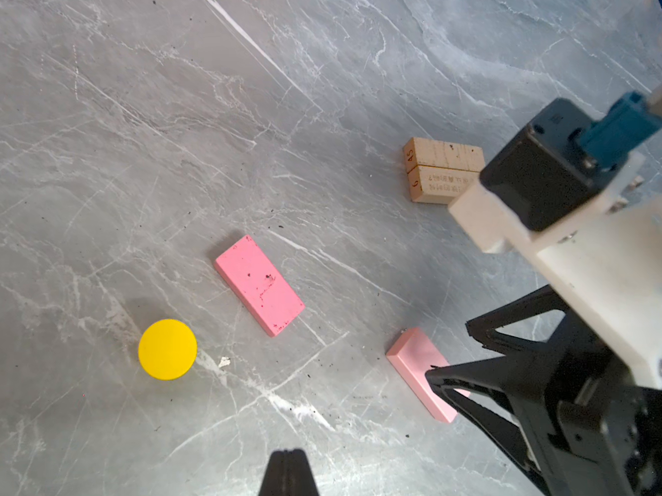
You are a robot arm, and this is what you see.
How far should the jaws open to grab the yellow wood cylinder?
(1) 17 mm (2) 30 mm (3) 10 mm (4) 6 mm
2
